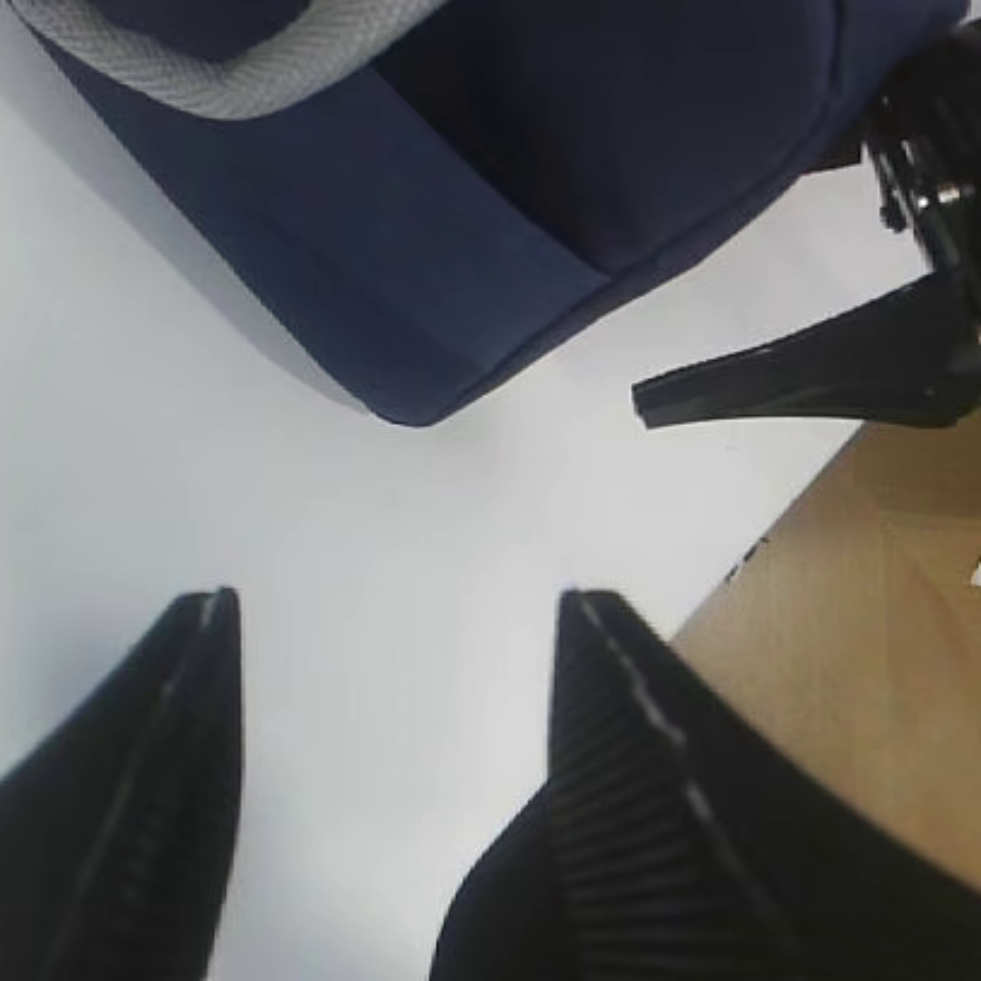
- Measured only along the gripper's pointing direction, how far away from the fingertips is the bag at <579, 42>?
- 115 millimeters
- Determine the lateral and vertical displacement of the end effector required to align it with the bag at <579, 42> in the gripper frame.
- right: 32 millimeters, up: 54 millimeters
